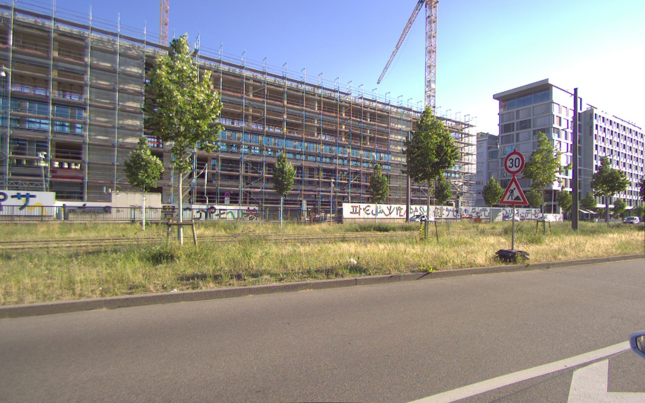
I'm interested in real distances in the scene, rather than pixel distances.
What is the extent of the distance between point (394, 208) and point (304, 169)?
15.3m

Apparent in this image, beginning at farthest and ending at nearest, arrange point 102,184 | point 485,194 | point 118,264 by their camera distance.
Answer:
1. point 485,194
2. point 102,184
3. point 118,264

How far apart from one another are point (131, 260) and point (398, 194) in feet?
182

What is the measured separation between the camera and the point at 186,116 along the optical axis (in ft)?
28.2

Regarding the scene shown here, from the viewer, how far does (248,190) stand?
46811 millimetres

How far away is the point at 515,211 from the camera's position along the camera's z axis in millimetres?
66484

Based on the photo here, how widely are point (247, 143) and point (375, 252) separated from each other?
39.7 metres

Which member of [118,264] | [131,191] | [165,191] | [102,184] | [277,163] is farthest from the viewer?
[165,191]

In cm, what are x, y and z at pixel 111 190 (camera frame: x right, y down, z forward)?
(-2117, -123, 3283)

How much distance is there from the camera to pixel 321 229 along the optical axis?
24.4m

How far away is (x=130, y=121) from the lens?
3887cm

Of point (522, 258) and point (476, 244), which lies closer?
point (522, 258)

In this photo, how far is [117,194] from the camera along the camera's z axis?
108ft

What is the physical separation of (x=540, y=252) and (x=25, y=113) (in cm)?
4362

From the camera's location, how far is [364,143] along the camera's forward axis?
2303 inches

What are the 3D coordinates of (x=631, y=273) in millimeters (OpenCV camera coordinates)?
(7260, 1585, 7824)

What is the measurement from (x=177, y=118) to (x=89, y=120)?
34488mm

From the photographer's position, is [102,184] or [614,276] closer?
[614,276]

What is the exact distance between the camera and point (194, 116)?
27.7 ft

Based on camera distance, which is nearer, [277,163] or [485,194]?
[277,163]

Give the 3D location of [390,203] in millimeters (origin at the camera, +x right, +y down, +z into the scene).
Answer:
(10261, -133, 51993)

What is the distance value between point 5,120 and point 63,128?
446 centimetres

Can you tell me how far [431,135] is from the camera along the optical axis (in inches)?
548
